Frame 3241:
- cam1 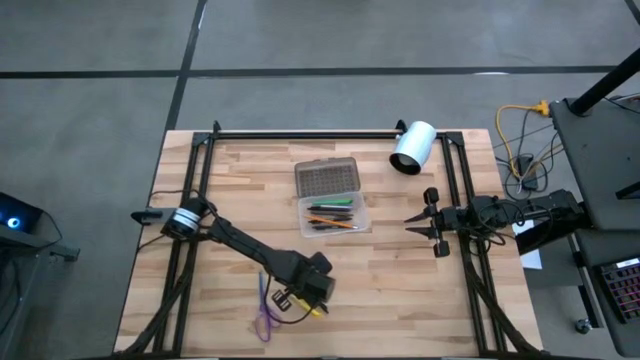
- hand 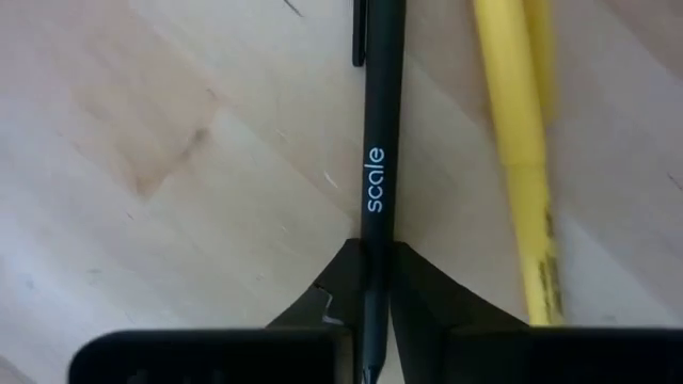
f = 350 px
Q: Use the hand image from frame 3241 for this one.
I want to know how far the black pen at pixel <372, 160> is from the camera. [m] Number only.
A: 0.097
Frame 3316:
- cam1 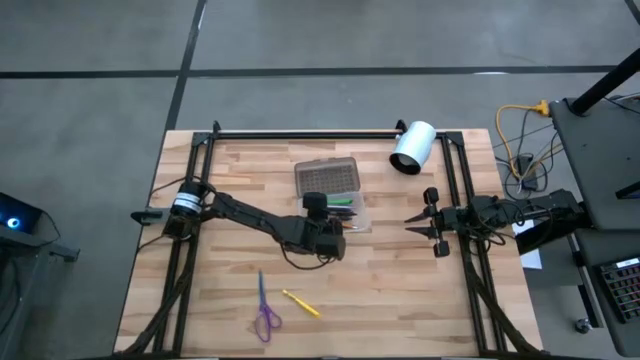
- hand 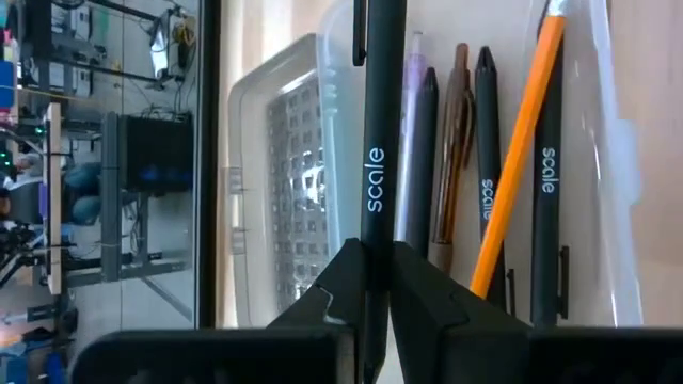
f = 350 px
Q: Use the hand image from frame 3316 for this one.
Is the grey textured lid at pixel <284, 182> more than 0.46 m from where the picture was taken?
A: No.
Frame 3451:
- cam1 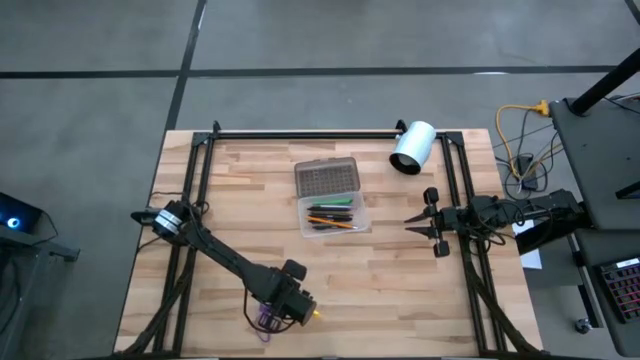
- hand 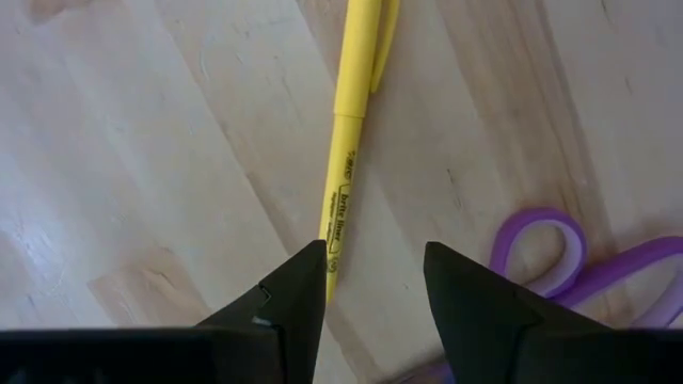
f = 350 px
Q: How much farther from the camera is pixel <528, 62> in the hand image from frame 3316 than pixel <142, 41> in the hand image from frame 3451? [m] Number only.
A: 0.029
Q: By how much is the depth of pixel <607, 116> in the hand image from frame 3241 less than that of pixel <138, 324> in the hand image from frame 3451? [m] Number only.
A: 0.060
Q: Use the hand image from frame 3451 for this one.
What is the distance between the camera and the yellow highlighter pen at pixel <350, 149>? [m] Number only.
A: 0.130
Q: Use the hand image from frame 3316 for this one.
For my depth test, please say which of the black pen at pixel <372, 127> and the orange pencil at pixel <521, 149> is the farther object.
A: orange pencil
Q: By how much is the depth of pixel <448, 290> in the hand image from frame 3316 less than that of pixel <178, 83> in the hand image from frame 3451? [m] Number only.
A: 0.060
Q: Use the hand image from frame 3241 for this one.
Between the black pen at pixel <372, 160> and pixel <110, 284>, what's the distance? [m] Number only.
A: 0.101
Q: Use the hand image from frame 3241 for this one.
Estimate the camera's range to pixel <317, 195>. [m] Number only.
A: 0.107
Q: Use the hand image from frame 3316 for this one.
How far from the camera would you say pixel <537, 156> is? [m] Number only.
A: 0.142
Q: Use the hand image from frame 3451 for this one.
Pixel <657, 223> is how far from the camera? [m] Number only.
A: 0.155
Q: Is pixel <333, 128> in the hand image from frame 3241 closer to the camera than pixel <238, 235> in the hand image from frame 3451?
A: Yes.
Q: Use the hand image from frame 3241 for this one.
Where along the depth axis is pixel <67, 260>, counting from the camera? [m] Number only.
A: 0.118
